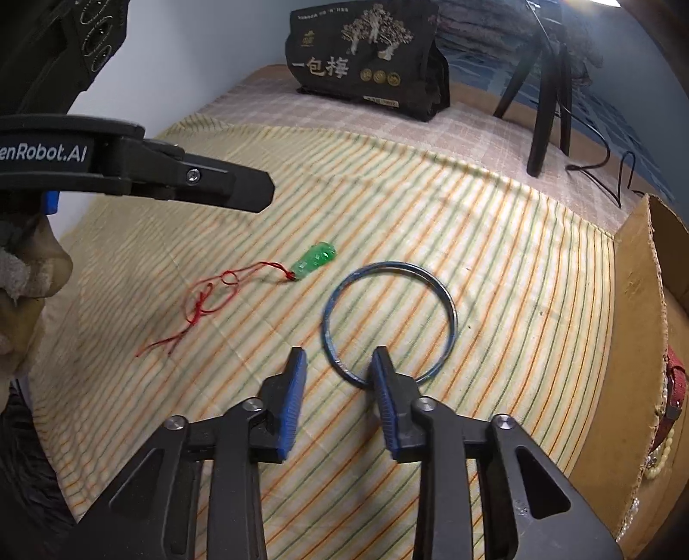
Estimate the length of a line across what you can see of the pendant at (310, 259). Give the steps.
True span ≈ 3.0 cm
Endpoints: (292, 272), (333, 245)
Span in the image = √((333 − 292)² + (272 − 245)²) = 49 px
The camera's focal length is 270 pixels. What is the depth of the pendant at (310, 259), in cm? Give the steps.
Distance from the camera = focal length × true span / span in the image = 270 × 3.0 / 49 = 16.5 cm
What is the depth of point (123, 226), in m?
0.222
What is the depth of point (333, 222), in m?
0.175
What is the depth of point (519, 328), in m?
0.121
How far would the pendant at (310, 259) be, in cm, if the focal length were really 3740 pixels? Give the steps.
Distance from the camera = focal length × true span / span in the image = 3740 × 3.0 / 49 = 229.0 cm
